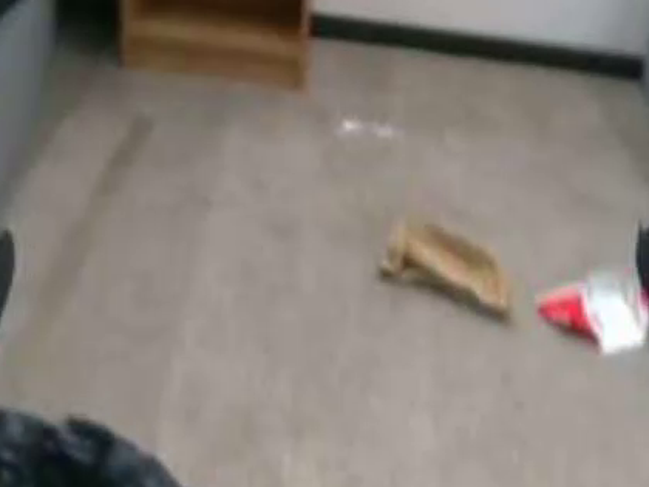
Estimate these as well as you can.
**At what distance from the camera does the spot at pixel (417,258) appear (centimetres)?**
Close to 108.2 cm.

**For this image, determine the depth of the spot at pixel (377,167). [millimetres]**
1377 mm.

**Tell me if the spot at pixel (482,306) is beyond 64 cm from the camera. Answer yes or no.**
yes

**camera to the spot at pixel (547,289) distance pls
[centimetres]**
Estimated at 113.8 cm.

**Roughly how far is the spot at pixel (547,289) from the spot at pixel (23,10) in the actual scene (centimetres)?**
About 88.4 cm, straight-line.

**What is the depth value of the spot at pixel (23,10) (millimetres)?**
The spot at pixel (23,10) sits about 1199 mm away.

